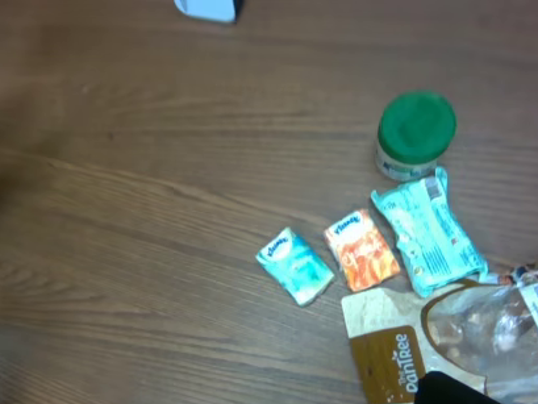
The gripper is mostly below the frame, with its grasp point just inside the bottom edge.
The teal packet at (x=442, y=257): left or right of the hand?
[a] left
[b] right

b

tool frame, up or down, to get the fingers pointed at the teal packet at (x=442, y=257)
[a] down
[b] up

a

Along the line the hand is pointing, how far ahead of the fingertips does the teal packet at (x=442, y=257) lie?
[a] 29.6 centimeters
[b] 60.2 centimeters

a

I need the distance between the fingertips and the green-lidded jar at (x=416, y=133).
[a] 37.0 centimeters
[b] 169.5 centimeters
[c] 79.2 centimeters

a

